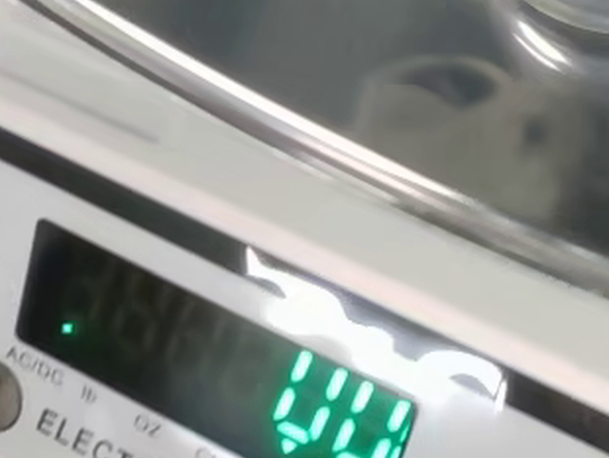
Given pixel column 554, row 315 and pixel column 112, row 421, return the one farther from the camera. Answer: Pixel column 112, row 421
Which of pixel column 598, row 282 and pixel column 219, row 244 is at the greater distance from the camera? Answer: Pixel column 219, row 244
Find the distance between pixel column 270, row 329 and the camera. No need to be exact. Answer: 8 inches
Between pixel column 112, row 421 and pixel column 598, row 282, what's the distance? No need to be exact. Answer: 4 inches
